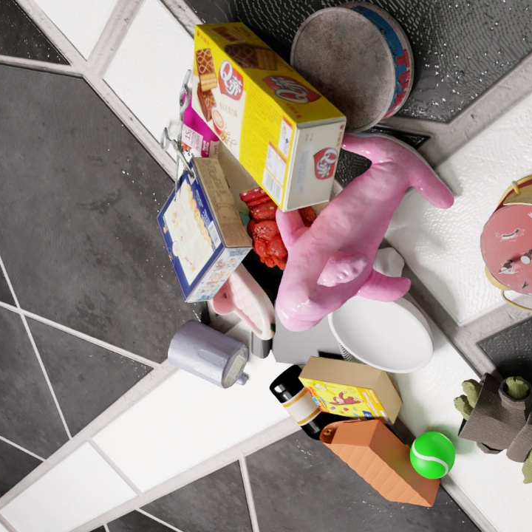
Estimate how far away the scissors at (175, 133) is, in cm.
89.2
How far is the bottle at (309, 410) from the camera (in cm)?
107.7
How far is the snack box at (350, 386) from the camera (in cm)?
99.6
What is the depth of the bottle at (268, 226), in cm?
87.5
